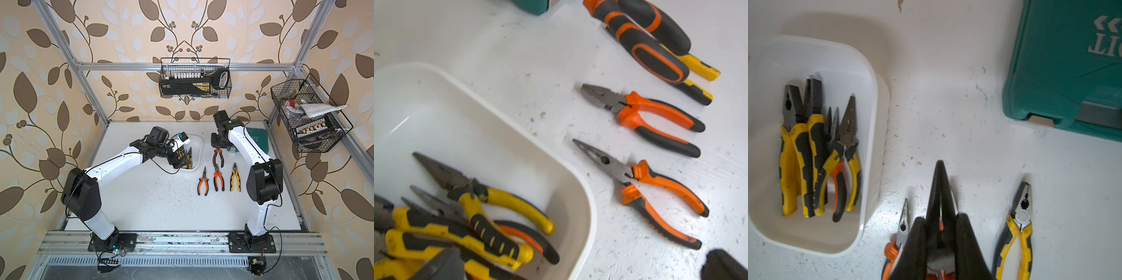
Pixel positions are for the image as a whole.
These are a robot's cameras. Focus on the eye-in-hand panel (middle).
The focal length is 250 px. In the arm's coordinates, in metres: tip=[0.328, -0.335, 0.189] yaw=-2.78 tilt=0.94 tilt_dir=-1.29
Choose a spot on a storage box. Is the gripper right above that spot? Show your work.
Storage box: pixel (388, 112)
Going straight down, the gripper lands at: (564, 256)
Gap right in the picture ≈ -0.192 m
Gap up in the picture ≈ 0.127 m
Picture right, in the arm's axes = (cos(yaw), sin(yaw)) = (cos(-2.78), sin(-2.78)) = (-0.935, -0.354)
Picture up, in the arm's axes = (-sin(yaw), cos(yaw)) = (0.354, -0.935)
Move = gap right × picture right + gap up × picture up = -0.192 × (-0.935, -0.354) + 0.127 × (0.354, -0.935) = (0.224, -0.051) m
Goal = tip + move = (0.328, -0.335) + (0.224, -0.051) = (0.552, -0.386) m
Length of the move = √(0.224² + (-0.051)²) = 0.230 m
Lined up (within 0.02 m)? 0.230 ≥ 0.02, so no
